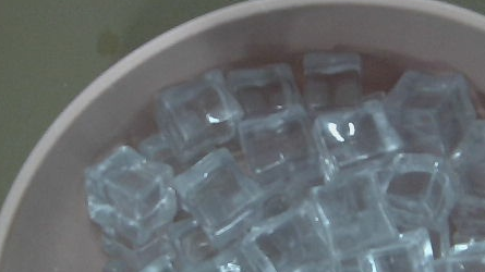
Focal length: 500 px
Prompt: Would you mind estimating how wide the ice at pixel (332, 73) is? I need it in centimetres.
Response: 1.9 cm

